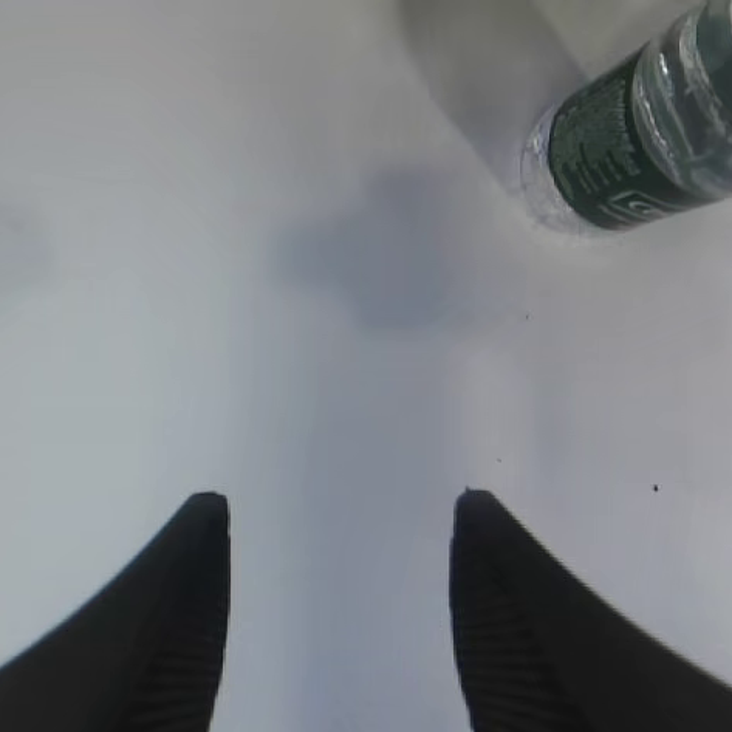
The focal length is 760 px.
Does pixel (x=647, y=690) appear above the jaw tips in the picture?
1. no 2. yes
1
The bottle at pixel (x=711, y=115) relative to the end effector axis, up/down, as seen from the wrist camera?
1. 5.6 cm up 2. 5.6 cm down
1
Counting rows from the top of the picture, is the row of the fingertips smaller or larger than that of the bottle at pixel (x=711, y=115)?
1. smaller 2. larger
2
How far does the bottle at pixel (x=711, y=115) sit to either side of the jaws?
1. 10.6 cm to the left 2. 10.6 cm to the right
2
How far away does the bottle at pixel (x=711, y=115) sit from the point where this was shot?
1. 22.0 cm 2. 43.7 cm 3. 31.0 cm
1
